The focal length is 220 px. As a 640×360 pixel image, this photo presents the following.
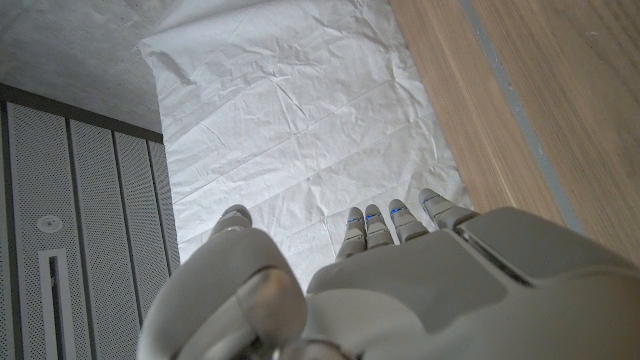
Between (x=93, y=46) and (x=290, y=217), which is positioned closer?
(x=290, y=217)

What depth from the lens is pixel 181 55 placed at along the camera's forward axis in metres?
0.810

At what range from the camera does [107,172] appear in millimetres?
1226

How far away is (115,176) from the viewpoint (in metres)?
1.259

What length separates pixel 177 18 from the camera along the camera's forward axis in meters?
0.820

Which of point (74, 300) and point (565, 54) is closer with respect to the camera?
point (565, 54)

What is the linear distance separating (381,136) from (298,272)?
0.382 metres

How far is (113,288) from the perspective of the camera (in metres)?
1.096

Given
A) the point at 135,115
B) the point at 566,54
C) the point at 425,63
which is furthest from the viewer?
the point at 135,115

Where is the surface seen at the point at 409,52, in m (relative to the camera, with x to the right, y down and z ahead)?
(0.220, -0.317, 0.551)

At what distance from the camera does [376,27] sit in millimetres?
571

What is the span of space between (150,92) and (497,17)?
5.112 ft

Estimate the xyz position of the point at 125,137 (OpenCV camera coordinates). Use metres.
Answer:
(-1.212, -0.306, 1.373)

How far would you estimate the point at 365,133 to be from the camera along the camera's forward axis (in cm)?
56.6

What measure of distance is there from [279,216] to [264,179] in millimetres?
111

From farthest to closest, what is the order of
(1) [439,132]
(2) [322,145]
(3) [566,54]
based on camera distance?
(2) [322,145]
(1) [439,132]
(3) [566,54]

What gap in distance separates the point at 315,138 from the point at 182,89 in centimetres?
55.8

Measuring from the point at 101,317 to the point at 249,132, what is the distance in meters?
1.119

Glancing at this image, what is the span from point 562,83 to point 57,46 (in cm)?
153.2

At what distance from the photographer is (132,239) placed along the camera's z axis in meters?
1.240

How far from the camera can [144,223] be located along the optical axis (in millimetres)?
1321

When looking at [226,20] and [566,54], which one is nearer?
[566,54]

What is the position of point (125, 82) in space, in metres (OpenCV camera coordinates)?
(-1.006, -0.514, 1.140)
